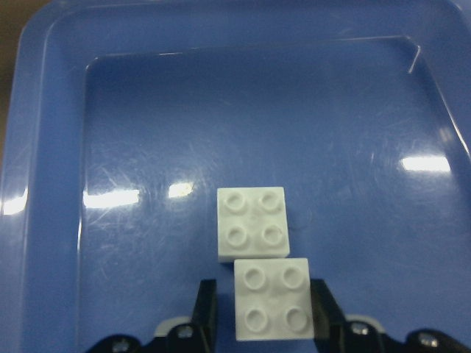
Prompt: To aim at the blue tray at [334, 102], where should the TCP go, across and up or down? Use cm.
Response: Move 4.7 centimeters right and 9.9 centimeters up.

Prompt: how much further does the gripper need to advance to be level with the blue tray
Use cm.
Response: About 5.6 centimeters, forward only.

